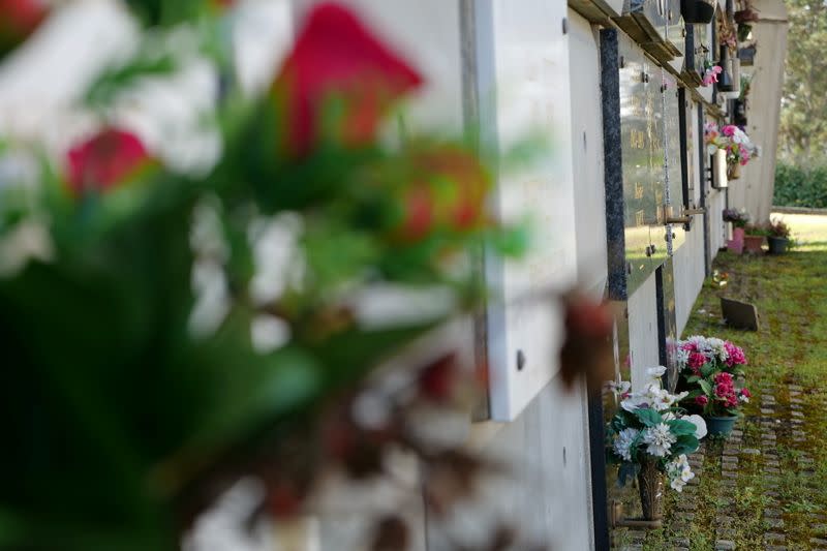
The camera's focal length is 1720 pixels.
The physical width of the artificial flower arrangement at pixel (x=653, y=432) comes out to 0.25 m.
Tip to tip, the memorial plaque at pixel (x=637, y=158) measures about 0.68 m.
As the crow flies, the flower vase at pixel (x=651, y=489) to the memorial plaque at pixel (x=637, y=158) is 0.90 m.
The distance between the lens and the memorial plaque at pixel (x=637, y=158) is 4.69 m.
